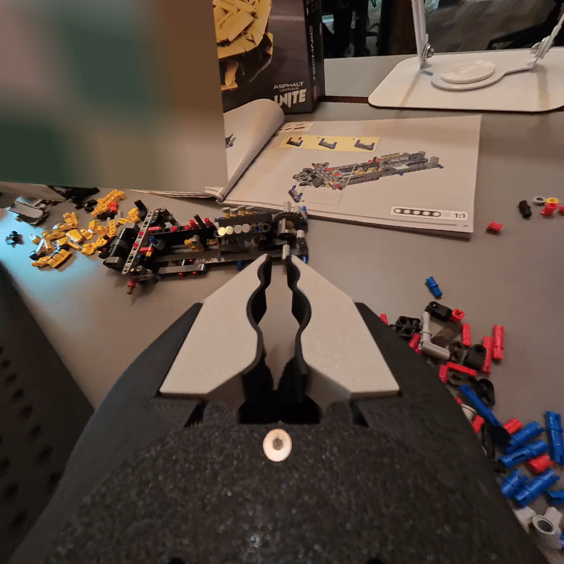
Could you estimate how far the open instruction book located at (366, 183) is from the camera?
approx. 26.2 centimetres
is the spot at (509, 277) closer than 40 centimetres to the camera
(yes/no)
yes
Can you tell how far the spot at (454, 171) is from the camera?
approx. 24.2 centimetres
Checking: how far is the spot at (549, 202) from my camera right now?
approx. 19.3 centimetres
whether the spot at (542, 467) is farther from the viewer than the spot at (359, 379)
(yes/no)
yes
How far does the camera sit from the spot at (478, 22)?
approx. 202.0 centimetres
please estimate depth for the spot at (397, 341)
approx. 7.9 centimetres
